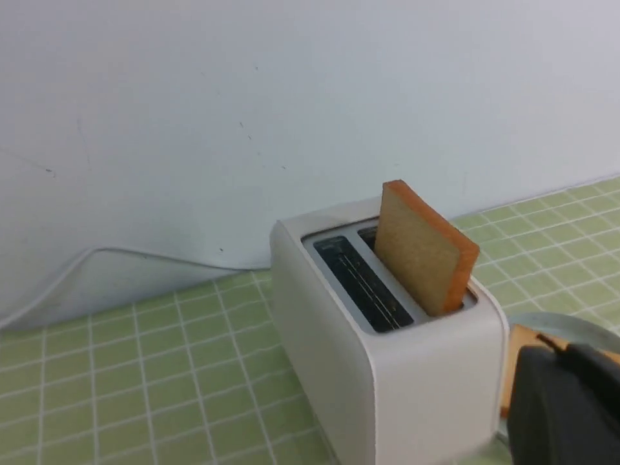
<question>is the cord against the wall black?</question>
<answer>no, it's white</answer>
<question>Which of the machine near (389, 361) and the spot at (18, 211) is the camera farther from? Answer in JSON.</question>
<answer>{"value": "spot at (18, 211)"}</answer>
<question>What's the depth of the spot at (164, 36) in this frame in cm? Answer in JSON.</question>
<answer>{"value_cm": 58.7}</answer>
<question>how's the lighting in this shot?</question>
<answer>it's soft and fairly even, with no harsh shadows.</answer>
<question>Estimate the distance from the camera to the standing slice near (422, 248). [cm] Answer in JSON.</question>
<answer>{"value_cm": 45.1}</answer>
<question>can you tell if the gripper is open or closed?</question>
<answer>not really, only a dark blurry bit of it shows at the lower right edge.</answer>
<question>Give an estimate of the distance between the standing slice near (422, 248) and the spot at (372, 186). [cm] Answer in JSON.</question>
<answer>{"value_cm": 33.0}</answer>
